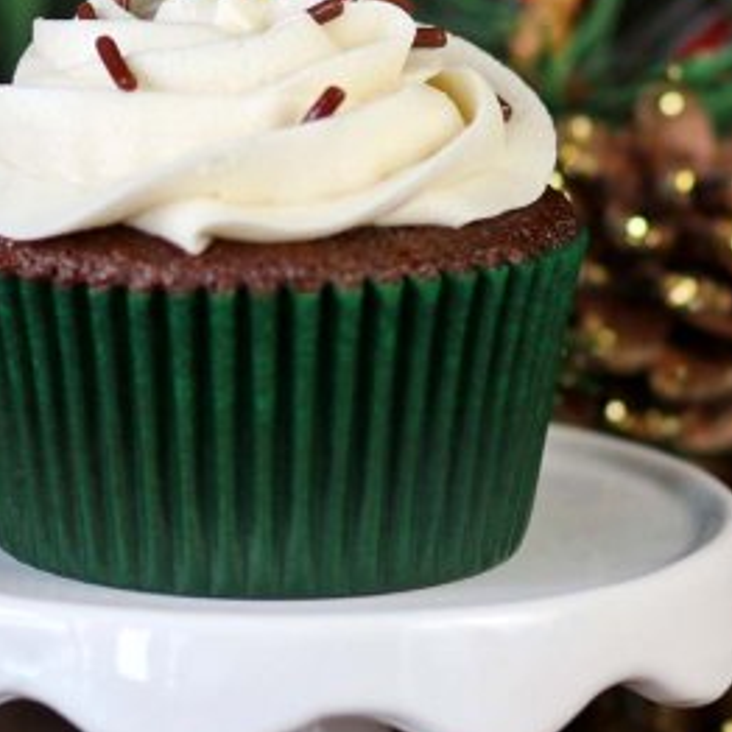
I'd like the distance from the camera to the pleated paper liner seen at (261, 428).
A: 29.3 in B: 17.0 in
B

How far is the cupcake from where the picture was taken?
A: 16.8 in B: 35.9 in
A

If I'm looking through this camera, how far away is the white frosting swirl?
A: 17.0 in B: 25.2 in
A

